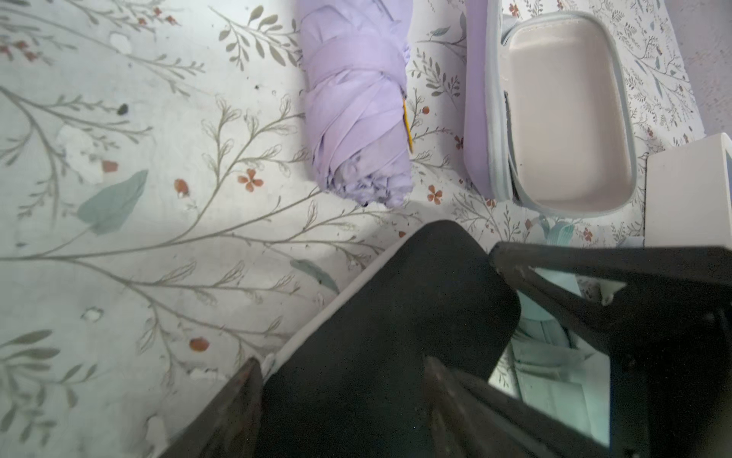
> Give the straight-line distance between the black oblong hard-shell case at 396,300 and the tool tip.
5.3 cm
